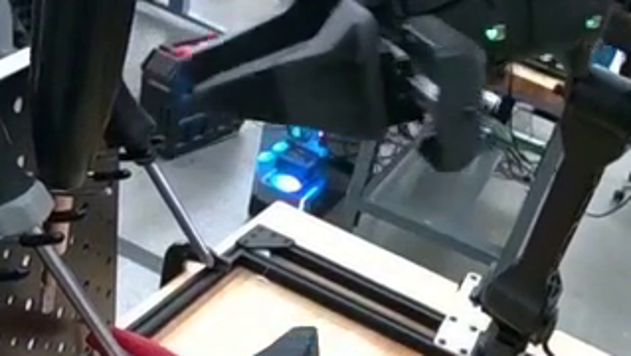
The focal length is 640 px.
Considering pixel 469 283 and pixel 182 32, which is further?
pixel 182 32

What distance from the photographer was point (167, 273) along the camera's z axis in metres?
0.846

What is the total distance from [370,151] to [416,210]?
33.3 cm

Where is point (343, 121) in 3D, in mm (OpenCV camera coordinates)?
(13, -25, 291)

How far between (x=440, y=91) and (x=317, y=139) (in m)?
2.151

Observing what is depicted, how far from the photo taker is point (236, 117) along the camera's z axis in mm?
288

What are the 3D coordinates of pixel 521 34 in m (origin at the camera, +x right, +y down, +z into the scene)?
(0.101, -0.071, 0.311)

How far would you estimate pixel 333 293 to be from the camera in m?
0.855

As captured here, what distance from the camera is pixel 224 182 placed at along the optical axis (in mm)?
2607

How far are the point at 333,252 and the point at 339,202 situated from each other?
5.087 feet

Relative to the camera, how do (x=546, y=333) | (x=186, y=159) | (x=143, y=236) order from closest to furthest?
1. (x=546, y=333)
2. (x=143, y=236)
3. (x=186, y=159)

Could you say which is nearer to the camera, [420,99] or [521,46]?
[420,99]

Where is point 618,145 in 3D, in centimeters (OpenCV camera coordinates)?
(27.9, -3.3, 56.3)

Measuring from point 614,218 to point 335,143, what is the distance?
5.502ft

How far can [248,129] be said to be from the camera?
3.033 meters

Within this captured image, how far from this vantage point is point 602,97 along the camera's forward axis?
0.549m

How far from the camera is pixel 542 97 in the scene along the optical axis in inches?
71.90

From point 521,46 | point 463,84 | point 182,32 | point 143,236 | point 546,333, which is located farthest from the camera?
point 182,32

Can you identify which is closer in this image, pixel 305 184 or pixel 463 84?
pixel 463 84

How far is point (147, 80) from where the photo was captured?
99.34 inches

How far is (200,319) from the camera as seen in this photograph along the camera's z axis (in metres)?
0.785

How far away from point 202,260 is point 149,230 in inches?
58.34

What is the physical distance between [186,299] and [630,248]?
270.1 cm
